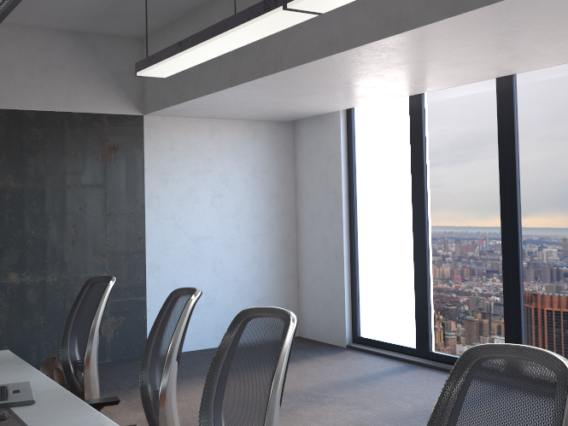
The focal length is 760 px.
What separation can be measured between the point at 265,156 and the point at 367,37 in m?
4.23

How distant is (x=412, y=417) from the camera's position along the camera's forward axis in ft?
17.9

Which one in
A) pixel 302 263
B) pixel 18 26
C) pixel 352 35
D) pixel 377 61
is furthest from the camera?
pixel 302 263

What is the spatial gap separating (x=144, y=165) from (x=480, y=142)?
3.55 m

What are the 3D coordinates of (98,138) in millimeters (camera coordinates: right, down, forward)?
(-1890, -763, 7833)

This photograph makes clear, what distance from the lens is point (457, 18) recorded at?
13.3 feet

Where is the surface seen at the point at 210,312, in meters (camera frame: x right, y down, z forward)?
(-0.80, 1.09, 8.47)

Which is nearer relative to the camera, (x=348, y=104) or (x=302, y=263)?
(x=348, y=104)

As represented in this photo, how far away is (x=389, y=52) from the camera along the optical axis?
497cm

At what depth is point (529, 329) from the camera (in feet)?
20.1

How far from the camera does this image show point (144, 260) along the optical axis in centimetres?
808

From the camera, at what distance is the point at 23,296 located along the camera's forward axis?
24.5 feet

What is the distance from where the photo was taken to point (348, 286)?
27.0 feet

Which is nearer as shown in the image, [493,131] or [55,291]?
[493,131]

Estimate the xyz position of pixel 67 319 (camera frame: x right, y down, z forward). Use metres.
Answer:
(-1.24, 0.61, 4.47)

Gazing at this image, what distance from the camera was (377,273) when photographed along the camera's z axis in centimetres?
785

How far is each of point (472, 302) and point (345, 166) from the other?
7.41 feet

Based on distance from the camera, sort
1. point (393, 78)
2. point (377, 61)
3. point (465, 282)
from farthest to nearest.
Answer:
point (465, 282) > point (393, 78) > point (377, 61)

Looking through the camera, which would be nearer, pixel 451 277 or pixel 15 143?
pixel 451 277

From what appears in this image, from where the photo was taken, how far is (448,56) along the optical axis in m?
5.14

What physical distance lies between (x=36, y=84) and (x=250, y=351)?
5662 millimetres

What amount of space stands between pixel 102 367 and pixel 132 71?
304cm

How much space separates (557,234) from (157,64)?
3.31m
